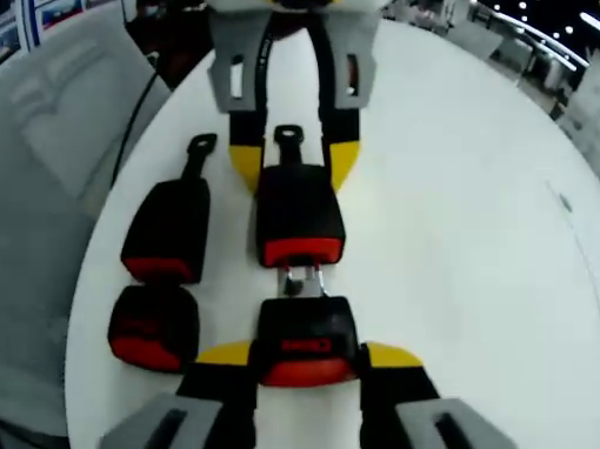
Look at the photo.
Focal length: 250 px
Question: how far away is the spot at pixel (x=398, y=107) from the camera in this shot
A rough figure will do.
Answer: 29 cm

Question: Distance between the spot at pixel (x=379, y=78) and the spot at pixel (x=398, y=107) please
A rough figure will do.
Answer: 11 cm

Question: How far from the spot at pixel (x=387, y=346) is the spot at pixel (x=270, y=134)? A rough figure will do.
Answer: 21 cm

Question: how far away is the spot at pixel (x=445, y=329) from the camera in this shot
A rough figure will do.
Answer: 13 cm

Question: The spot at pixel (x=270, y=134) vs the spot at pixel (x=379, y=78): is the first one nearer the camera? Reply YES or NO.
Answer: YES

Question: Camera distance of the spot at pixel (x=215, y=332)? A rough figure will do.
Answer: 13 cm

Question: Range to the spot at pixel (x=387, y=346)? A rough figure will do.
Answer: 10 cm

